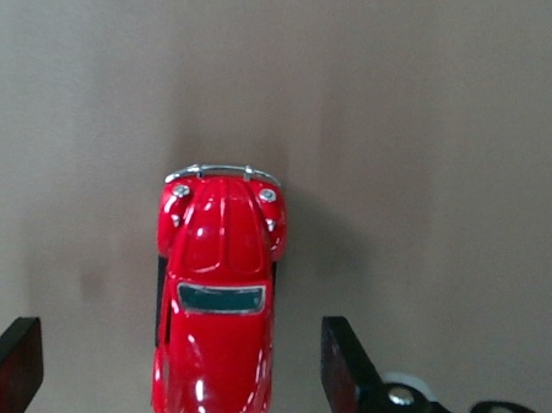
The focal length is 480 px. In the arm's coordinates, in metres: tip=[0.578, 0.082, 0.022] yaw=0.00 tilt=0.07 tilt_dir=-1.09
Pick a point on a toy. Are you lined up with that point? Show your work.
Toy: at (217, 308)
Going straight down, the gripper lands at: (182, 327)
Gap right in the image ≈ 0.012 m
Gap up in the image ≈ 0.015 m
Image right, in the arm's axes = (cos(yaw), sin(yaw)) = (cos(0.00), sin(0.00)) = (1.000, 0.000)
Image up, in the arm's axes = (-sin(yaw), cos(yaw)) = (0.000, 1.000)
Move = gap right × image right + gap up × image up = 0.012 × (1.000, 0.000) + 0.015 × (0.000, 1.000) = (0.012, 0.015) m
Target = tip + move = (0.578, 0.082) + (0.012, 0.015) = (0.590, 0.097) m
Distance to move = √(0.012² + 0.015²) = 0.019 m
Lined up (within 0.02 m)? 0.019 < 0.02, so yes
